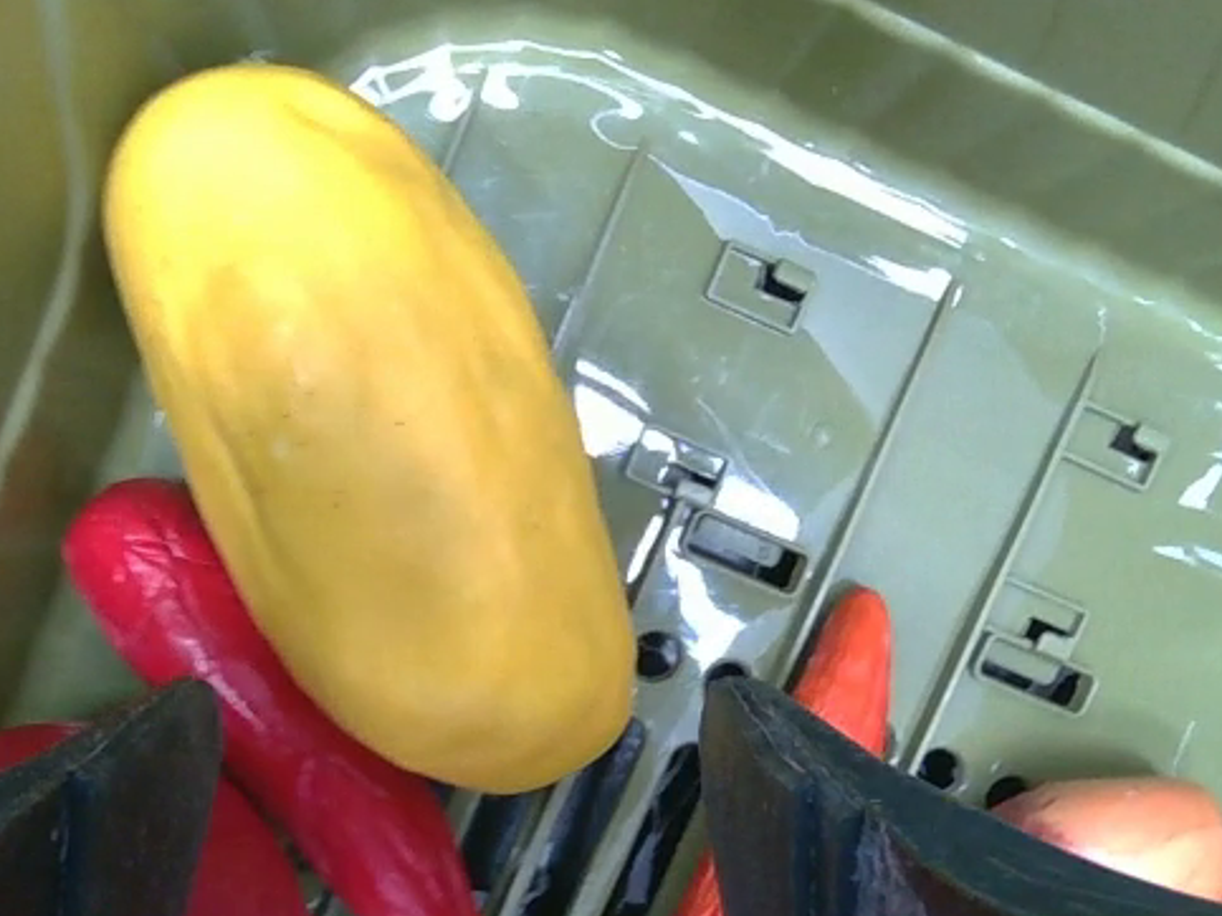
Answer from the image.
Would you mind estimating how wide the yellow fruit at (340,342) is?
2.2 in
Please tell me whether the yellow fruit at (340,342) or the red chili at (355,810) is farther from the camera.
The red chili
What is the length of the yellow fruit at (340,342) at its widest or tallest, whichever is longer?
4.5 in
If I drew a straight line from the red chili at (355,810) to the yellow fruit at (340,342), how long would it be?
3.1 in
